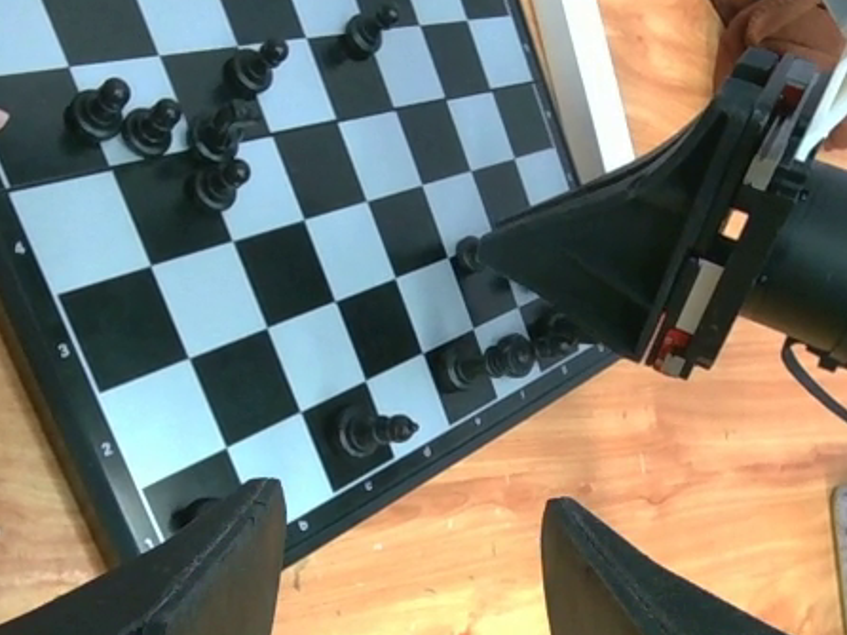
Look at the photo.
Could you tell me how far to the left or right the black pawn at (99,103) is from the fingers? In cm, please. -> Maybe 9.5cm to the left.
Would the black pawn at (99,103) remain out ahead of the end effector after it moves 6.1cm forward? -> Yes.
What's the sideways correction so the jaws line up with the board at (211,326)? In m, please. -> That's 0.068m to the left.
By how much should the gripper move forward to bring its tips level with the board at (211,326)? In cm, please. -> 11.2cm forward.
